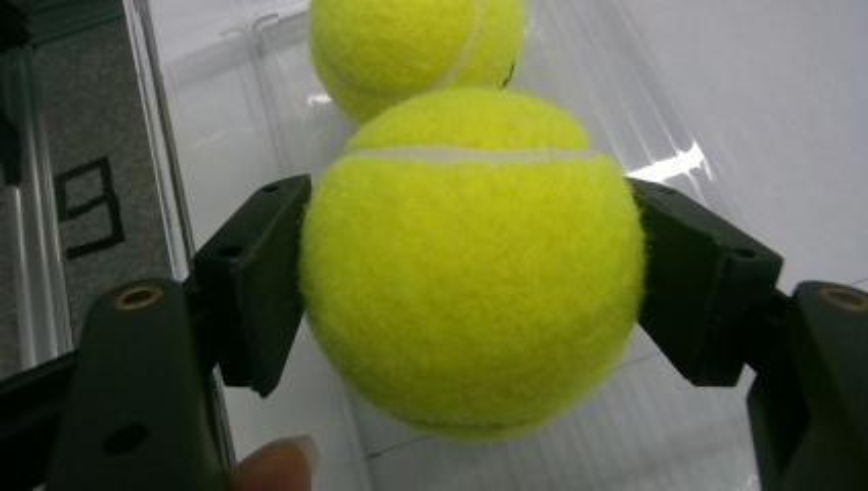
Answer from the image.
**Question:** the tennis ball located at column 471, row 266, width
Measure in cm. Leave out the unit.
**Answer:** 6.8

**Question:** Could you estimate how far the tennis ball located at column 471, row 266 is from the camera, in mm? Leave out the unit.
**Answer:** 73

